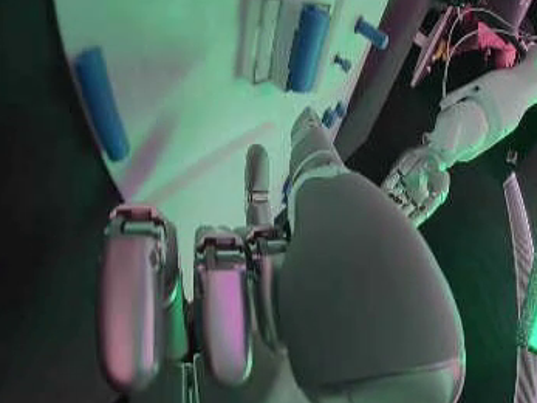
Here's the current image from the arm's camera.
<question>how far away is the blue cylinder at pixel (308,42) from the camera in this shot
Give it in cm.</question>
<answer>14.5 cm.</answer>
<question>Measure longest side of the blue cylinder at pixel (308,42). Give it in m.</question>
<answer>0.059 m.</answer>
